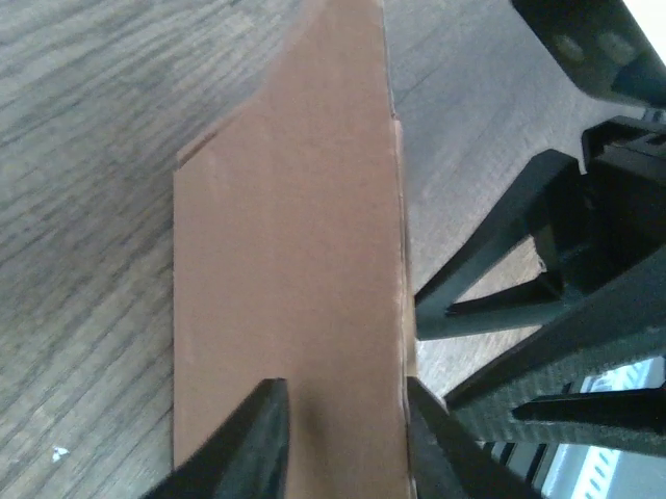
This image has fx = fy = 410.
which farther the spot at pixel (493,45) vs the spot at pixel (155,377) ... The spot at pixel (493,45).
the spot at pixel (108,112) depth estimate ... 18.5 cm.
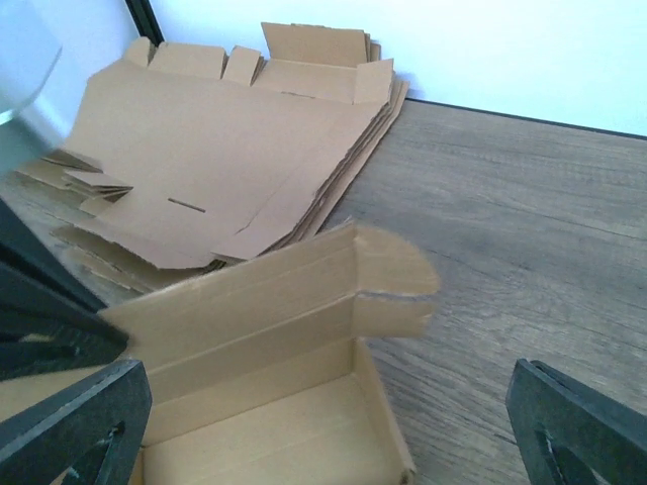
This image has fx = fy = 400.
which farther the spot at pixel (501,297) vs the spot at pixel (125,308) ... The spot at pixel (501,297).
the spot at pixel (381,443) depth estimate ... 26.8 cm.
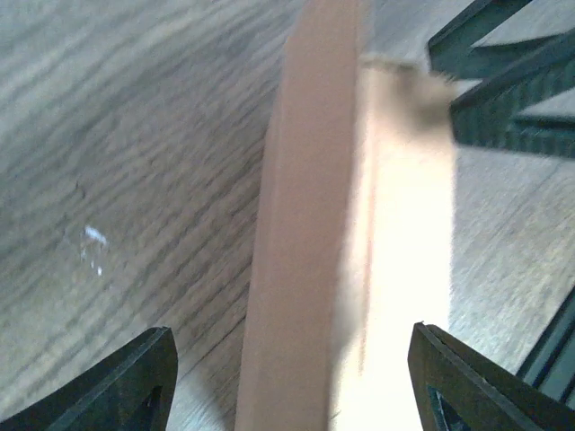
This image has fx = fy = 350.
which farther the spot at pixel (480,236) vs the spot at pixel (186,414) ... The spot at pixel (480,236).
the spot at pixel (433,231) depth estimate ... 12.2 cm.
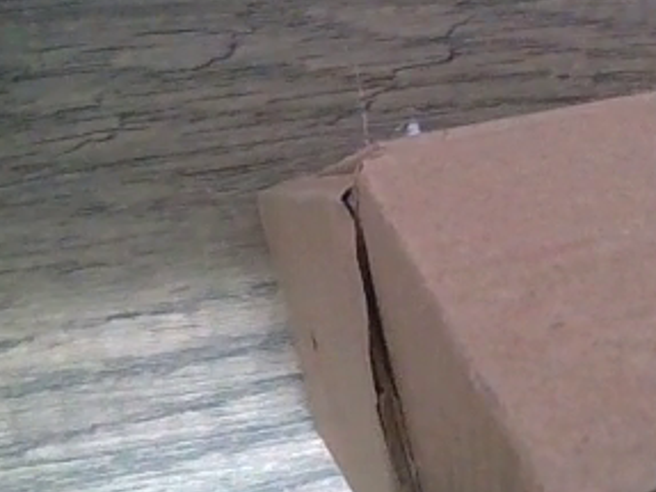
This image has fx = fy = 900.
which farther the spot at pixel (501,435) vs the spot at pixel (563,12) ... The spot at pixel (563,12).
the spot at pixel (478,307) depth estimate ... 7.9 cm.
